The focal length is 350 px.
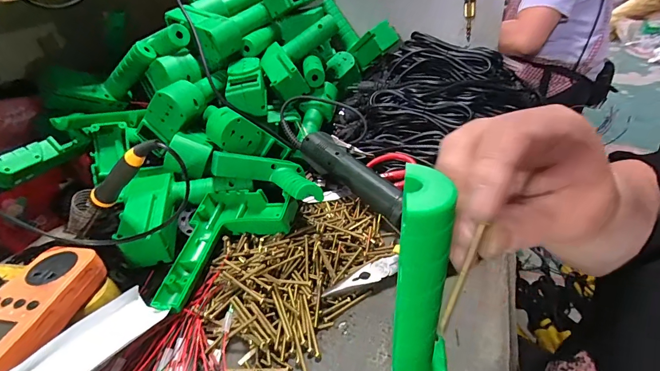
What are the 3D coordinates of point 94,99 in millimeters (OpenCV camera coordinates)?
(-371, -135, 548)

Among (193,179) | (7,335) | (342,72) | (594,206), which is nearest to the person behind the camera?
(594,206)

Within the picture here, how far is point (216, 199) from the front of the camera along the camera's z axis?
1.428ft

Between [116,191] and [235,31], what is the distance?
0.31 m

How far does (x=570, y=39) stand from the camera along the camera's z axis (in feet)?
3.60

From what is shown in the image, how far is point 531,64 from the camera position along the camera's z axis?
3.889 ft

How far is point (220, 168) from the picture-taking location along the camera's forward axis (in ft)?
1.37

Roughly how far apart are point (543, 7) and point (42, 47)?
1224 millimetres

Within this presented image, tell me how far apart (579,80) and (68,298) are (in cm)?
140.1

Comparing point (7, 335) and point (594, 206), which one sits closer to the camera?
point (594, 206)

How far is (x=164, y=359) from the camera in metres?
0.30

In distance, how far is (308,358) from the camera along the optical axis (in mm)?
302

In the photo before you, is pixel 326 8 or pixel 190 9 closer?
pixel 190 9

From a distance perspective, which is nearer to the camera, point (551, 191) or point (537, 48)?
point (551, 191)

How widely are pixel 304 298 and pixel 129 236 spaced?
0.625ft

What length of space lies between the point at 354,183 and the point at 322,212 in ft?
0.19

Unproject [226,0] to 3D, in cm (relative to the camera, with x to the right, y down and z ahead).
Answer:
(-17.8, -31.9, 59.9)

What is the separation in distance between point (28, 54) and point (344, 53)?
1.945 ft

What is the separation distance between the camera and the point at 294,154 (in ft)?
1.75

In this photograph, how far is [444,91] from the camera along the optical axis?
0.54 metres

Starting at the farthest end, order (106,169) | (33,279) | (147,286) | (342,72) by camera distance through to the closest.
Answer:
(342,72)
(106,169)
(147,286)
(33,279)

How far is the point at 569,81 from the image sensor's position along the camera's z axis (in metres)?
1.14

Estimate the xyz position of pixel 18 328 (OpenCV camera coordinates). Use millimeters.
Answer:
(-245, 113, 275)
